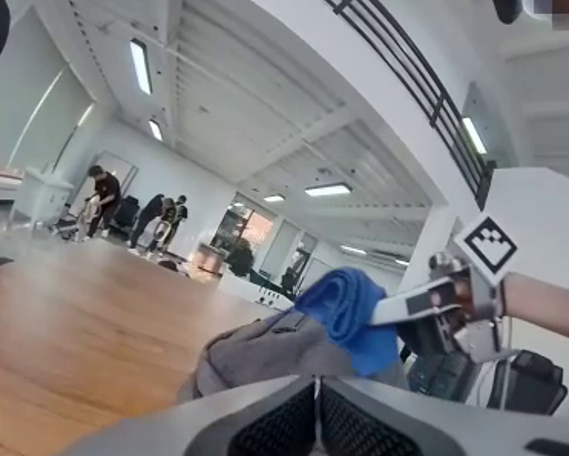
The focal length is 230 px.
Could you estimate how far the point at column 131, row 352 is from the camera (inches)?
Approximately 11.1 in.

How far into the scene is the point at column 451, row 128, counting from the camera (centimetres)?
About 246.0 cm.

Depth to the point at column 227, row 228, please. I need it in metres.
Looks like 5.414 m.

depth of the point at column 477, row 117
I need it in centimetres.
It's about 334.3 cm away.

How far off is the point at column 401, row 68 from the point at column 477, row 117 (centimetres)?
Around 278.0 cm, point to point.

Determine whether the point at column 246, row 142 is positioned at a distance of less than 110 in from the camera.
no

